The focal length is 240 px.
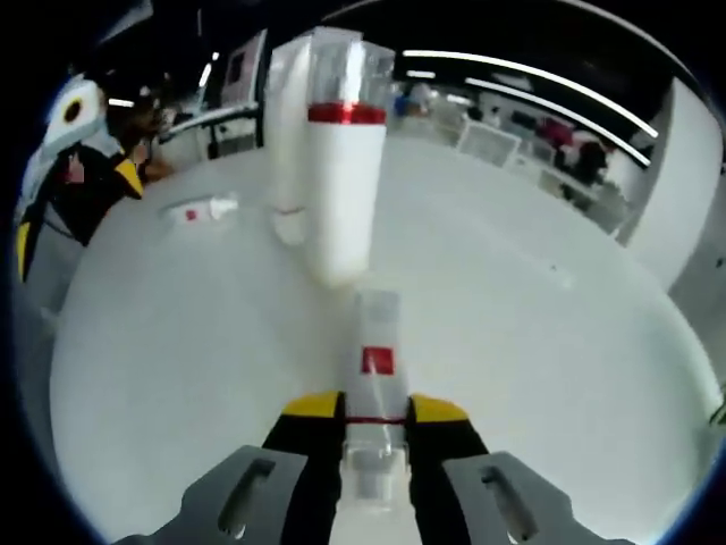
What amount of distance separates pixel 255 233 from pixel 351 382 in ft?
0.649

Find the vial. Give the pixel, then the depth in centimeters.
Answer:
(376, 369), 10.4 centimeters

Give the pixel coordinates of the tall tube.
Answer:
(288, 136)

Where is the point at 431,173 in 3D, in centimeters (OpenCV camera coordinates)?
(11.5, -23.7, 46.5)

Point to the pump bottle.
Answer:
[343, 182]

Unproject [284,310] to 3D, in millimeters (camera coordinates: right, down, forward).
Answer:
(-66, 18, 162)

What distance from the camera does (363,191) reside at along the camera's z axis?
132 millimetres

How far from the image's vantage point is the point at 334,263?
0.164 m

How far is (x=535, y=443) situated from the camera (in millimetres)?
106

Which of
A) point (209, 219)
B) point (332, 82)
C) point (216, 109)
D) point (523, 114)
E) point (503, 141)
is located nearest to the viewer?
point (332, 82)

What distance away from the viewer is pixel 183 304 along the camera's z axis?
0.486 feet

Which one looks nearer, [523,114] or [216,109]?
[216,109]

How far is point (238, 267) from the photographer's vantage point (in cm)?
18.8

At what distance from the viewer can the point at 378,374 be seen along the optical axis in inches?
4.03

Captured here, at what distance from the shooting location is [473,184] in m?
0.462

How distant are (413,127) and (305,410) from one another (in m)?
2.800

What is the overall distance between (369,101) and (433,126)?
8.493 feet

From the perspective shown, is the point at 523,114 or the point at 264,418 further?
the point at 523,114

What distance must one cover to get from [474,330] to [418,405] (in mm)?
102

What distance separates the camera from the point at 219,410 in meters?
0.102
